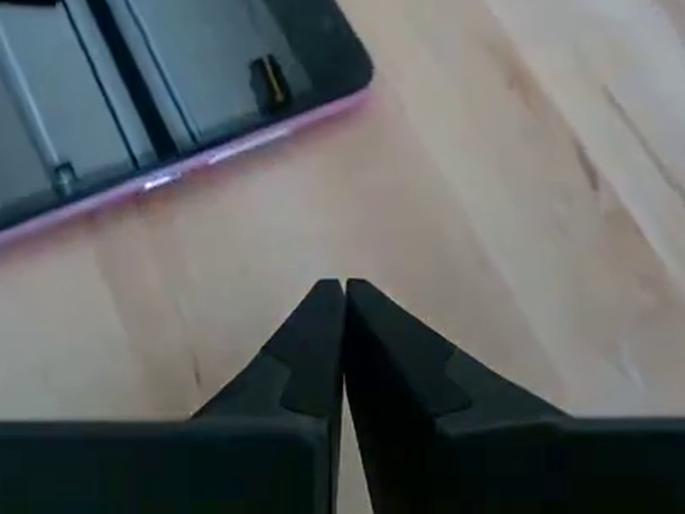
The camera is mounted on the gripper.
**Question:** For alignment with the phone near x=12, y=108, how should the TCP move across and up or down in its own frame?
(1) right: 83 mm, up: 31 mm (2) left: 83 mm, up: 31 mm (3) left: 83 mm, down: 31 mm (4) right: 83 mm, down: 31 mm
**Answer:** 2

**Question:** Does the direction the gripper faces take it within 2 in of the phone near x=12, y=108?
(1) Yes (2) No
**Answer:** 2

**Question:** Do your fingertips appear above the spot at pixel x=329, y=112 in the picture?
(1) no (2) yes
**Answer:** 1

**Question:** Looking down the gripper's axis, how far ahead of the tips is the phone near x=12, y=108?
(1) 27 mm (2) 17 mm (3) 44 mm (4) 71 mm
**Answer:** 3

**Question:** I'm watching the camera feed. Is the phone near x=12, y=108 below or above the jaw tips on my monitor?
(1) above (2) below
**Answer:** 1

